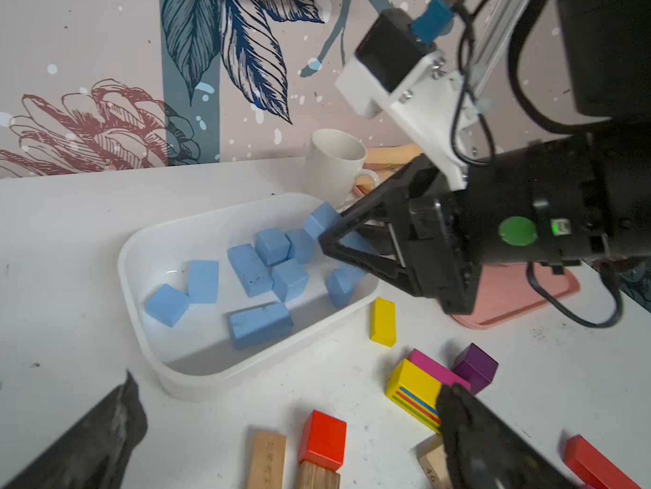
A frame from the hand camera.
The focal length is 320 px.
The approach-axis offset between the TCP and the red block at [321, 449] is 7.7 cm.
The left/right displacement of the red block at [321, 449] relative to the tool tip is 2.7 cm to the right.
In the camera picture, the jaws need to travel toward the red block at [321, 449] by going down.
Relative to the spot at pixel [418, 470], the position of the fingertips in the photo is higher.
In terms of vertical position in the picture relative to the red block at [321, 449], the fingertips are further up.
